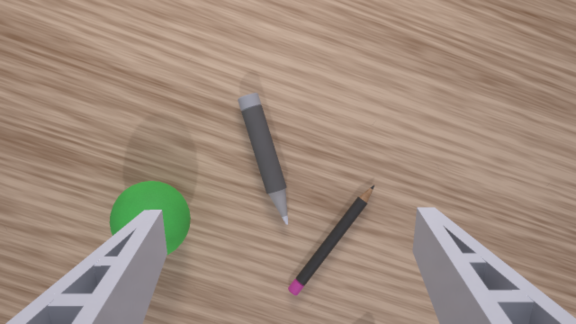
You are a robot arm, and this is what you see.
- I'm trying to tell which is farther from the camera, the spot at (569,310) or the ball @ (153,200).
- the spot at (569,310)
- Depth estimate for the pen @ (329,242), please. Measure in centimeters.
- 38.3 cm
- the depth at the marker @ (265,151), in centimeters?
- 37.1 cm
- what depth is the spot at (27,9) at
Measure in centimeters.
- 37.4 cm
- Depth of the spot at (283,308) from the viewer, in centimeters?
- 39.3 cm
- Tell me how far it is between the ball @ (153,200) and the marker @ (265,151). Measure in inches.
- 3.5 in
